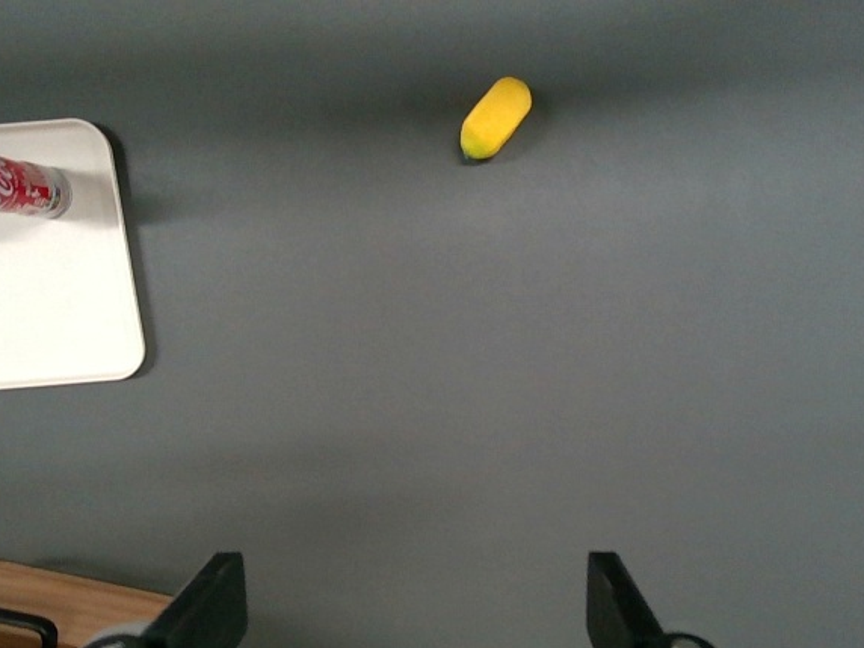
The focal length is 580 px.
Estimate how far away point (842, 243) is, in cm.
61.7
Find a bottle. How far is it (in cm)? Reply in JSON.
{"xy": [9, 185], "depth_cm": 50.9}
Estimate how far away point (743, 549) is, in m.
0.675
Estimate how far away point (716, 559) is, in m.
0.676
